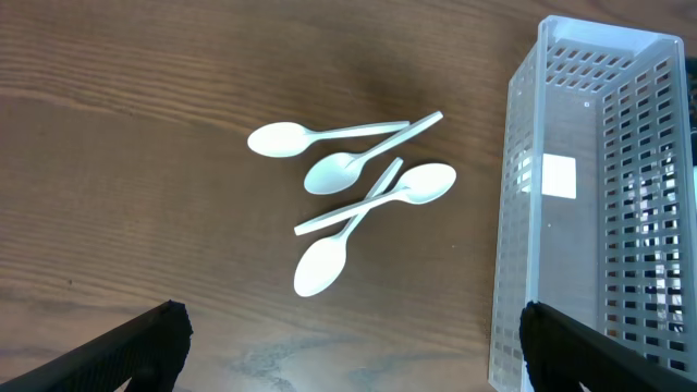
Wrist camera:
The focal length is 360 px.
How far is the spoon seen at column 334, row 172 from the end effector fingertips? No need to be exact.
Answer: Around 26 cm
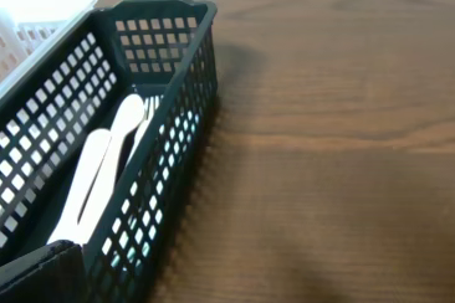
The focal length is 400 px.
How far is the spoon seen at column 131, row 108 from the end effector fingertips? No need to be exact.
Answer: Around 32 cm
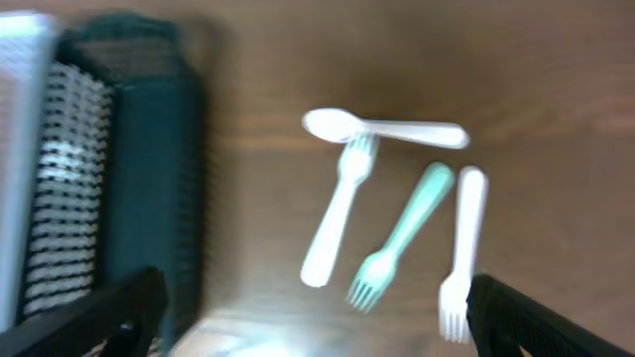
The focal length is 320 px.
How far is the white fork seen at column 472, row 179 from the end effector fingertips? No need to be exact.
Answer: Around 27 cm
